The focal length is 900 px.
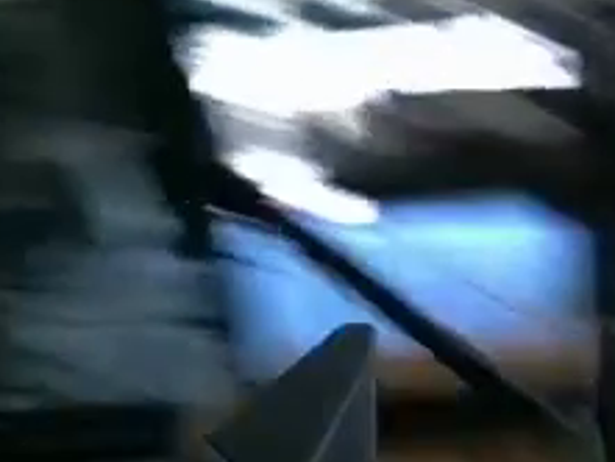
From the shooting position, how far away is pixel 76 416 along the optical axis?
77.7 cm

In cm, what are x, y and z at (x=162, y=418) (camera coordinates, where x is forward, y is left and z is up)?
(75.8, 11.5, -15.3)

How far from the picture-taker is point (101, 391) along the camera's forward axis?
81.2cm

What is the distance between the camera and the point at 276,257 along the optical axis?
715mm

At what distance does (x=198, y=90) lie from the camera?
2.114ft

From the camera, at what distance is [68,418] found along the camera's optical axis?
0.779 m

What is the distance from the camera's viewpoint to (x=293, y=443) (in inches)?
2.90

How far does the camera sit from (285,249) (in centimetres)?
70.5

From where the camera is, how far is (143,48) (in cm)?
63.6

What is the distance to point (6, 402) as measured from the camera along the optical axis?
82.2cm
